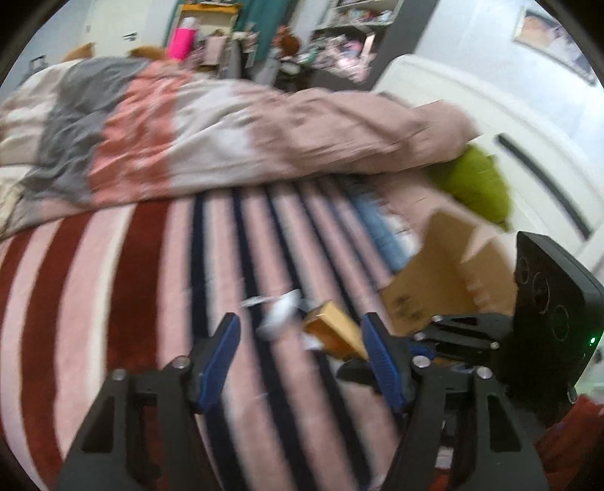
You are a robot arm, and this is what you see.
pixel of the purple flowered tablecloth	not visible
